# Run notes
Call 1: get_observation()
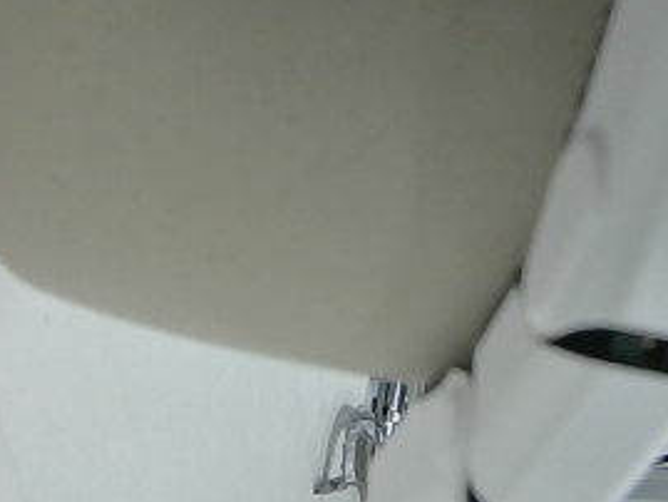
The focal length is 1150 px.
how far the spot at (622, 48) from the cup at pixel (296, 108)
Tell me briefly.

Somewhere around 4.5 centimetres.

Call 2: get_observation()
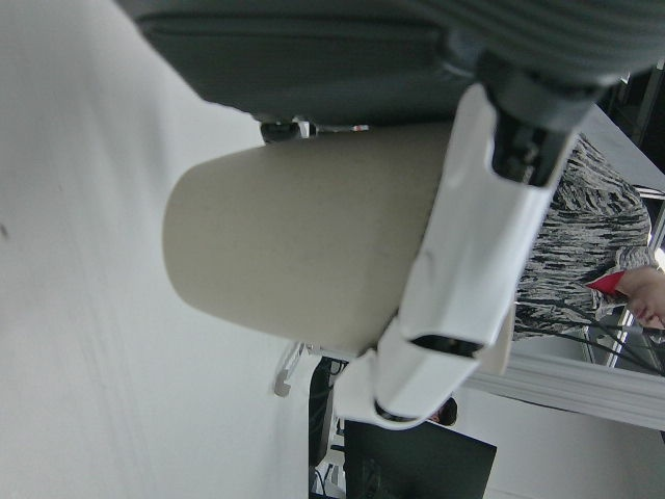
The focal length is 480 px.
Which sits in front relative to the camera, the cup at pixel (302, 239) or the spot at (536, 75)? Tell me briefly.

It's the spot at (536, 75).

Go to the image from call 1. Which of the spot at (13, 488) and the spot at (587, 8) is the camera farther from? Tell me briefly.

The spot at (13, 488) is the more distant one.

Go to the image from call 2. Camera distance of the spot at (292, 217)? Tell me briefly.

The depth is 12.3 centimetres.

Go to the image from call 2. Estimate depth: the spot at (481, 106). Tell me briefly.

Roughly 7.7 centimetres.

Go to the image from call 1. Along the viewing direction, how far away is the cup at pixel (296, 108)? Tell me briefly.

I'd say 12.2 centimetres.

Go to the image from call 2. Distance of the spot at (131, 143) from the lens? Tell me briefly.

It's 27.0 centimetres away.

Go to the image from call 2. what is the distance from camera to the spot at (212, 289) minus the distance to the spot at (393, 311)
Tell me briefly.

Looks like 3.2 centimetres.

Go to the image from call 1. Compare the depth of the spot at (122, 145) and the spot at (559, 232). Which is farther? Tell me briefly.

The spot at (122, 145) is the more distant one.

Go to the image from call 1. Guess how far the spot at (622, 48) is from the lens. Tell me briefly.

Depth: 8.5 centimetres.

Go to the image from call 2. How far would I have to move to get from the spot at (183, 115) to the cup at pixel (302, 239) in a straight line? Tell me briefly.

It comes to 22.7 centimetres.

